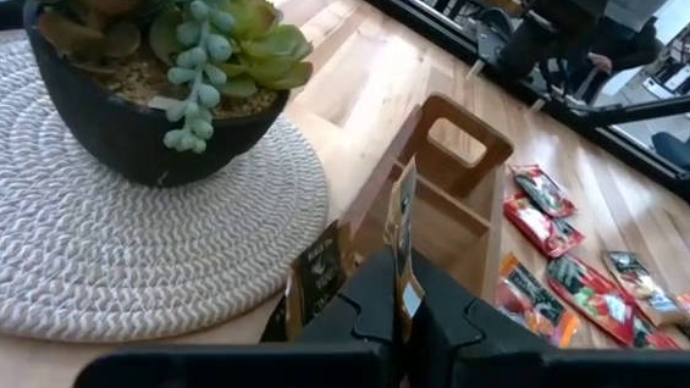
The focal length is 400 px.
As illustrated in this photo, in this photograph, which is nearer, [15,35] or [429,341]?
[429,341]

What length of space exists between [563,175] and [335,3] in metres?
0.348

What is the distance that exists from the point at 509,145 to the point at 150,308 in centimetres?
23.0

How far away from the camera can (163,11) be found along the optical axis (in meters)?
0.139

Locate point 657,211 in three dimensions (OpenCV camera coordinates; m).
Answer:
(0.423, 0.024, 0.509)

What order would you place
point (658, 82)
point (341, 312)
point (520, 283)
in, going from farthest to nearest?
point (658, 82) → point (520, 283) → point (341, 312)

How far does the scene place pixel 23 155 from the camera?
17.0 centimetres

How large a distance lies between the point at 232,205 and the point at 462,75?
42.5cm

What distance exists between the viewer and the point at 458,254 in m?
0.223

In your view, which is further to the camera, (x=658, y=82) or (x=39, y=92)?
(x=658, y=82)

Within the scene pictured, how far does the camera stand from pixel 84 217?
16.3 cm

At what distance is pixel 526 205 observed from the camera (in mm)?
343

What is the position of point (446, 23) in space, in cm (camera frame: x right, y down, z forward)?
(15.6, -26.1, 60.1)

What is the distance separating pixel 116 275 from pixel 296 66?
112mm

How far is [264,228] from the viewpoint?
0.199 meters

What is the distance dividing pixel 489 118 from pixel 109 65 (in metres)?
0.410

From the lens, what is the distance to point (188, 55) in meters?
0.138

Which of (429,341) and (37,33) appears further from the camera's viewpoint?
(37,33)

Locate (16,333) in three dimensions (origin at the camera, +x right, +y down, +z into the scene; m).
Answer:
(-0.106, 0.045, 0.132)

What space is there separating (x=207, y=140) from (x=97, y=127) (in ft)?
0.125

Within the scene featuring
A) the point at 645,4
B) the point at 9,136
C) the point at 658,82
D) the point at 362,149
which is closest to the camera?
the point at 9,136

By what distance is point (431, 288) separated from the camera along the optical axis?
0.256ft

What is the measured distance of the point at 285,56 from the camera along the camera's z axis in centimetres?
17.4
